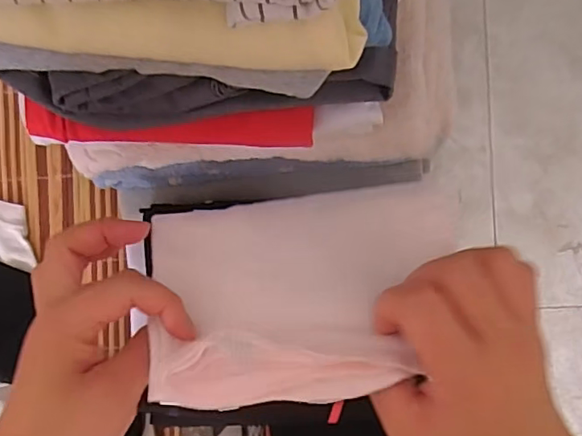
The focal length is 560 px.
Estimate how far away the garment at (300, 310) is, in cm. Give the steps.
Edge pixels: (150, 248), (455, 248)
True size ≈ 14.7 cm
Size in the image = 455 - 150 = 305 px
Depth = focal length · true size / size in the image = 560 · 14.7 / 305 = 27.0 cm
